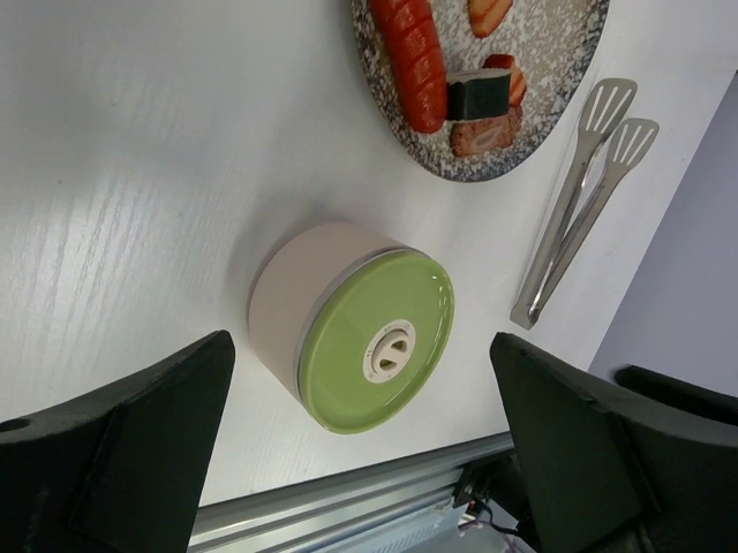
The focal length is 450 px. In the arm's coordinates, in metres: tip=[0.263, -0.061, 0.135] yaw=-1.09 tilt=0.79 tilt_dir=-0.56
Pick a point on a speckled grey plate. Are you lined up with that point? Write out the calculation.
Speckled grey plate: pixel (552, 46)
Spot straight below the gripper: (204, 227)
Gap right in the image ~ 0.300 m
Gap up in the image ~ 0.085 m
Image right, in the arm's axes = (cos(yaw), sin(yaw)) = (cos(-1.09), sin(-1.09)) = (0.462, -0.887)
Image up, in the arm's axes = (-sin(yaw), cos(yaw)) = (0.887, 0.462)
Move = gap right * image right + gap up * image up = 0.300 * (0.462, -0.887) + 0.085 * (0.887, 0.462) = (0.214, -0.227) m
Goal = tip + move = (0.263, -0.061) + (0.214, -0.227) = (0.477, -0.288) m
Distance to move = sqrt(0.214**2 + (-0.227)**2) = 0.312 m
Lined up (within 0.02 m)? 0.312 >= 0.02, so no
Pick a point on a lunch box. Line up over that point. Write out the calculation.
Lunch box: pixel (346, 323)
Spot straight below the gripper: (204, 227)
Gap right in the image ~ 0.039 m
Gap up in the image ~ -0.042 m
Image right, in the arm's axes = (cos(yaw), sin(yaw)) = (cos(-1.09), sin(-1.09)) = (0.462, -0.887)
Image up, in the arm's axes = (-sin(yaw), cos(yaw)) = (0.887, 0.462)
Move = gap right * image right + gap up * image up = 0.039 * (0.462, -0.887) + (-0.042) * (0.887, 0.462) = (-0.019, -0.054) m
Goal = tip + move = (0.263, -0.061) + (-0.019, -0.054) = (0.244, -0.115) m
Distance to move = sqrt((-0.019)**2 + (-0.054)**2) = 0.057 m
Lined up before the move (within 0.02 m)? 0.057 >= 0.02, so no
